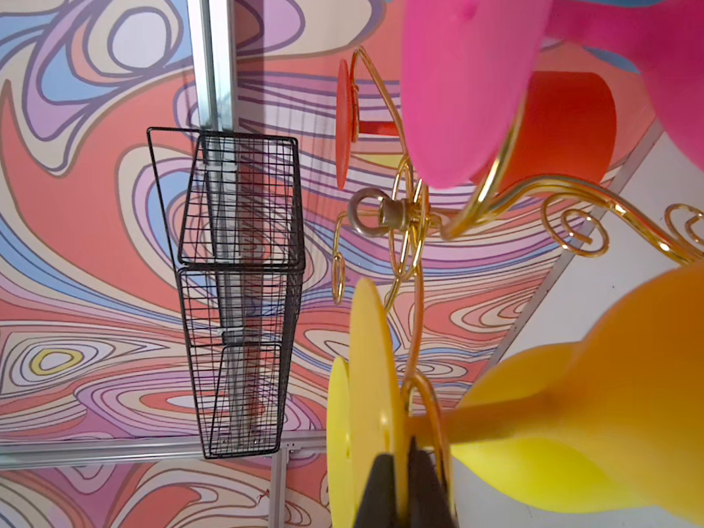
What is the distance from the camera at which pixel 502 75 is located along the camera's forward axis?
2.78 inches

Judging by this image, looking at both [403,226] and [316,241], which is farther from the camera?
[316,241]

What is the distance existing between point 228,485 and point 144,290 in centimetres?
51.6

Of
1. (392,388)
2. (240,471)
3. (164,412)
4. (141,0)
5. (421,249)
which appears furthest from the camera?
(240,471)

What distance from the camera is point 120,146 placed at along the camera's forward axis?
48.4 centimetres

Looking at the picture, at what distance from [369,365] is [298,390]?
0.826 metres

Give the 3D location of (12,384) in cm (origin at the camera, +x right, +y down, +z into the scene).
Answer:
(-57.3, 18.7, 83.6)

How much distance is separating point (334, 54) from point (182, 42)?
5.30 inches

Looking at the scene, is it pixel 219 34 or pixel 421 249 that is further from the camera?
pixel 219 34

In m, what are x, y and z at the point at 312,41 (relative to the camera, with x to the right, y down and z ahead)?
(-0.036, -0.193, 0.398)

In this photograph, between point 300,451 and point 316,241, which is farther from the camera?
point 300,451

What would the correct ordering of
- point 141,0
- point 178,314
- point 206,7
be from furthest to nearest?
point 178,314 → point 141,0 → point 206,7

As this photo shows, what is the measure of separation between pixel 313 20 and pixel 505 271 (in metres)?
0.439

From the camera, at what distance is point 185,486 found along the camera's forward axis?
0.989 m

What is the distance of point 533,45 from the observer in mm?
62

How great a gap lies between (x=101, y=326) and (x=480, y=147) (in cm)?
77.3

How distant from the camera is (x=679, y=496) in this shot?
11.1 centimetres

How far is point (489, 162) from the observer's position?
2.99 inches

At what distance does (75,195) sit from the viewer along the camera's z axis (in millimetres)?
533

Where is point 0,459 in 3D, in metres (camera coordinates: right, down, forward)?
(-0.673, 0.347, 0.963)

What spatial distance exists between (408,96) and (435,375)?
0.834m

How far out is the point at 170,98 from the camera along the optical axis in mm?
441

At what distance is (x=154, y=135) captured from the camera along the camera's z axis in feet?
1.558
